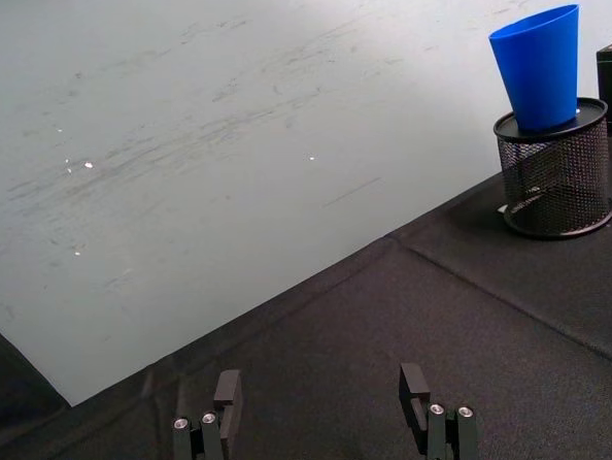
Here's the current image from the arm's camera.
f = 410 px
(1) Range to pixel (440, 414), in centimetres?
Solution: From the lens, pixel (440, 414) is about 14.6 cm away.
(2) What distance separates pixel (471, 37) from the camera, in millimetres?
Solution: Looking through the camera, pixel (471, 37) is about 715 mm away.
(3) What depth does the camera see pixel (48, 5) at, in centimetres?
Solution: Pixel (48, 5) appears at a camera distance of 52.1 cm.
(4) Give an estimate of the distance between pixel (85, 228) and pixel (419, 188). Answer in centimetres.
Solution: From pixel (85, 228) to pixel (419, 188) it is 59.1 cm.
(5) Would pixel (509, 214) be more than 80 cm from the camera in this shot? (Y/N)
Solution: N.
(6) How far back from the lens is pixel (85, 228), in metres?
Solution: Relative to the camera, pixel (85, 228) sits at a depth of 0.625 m.
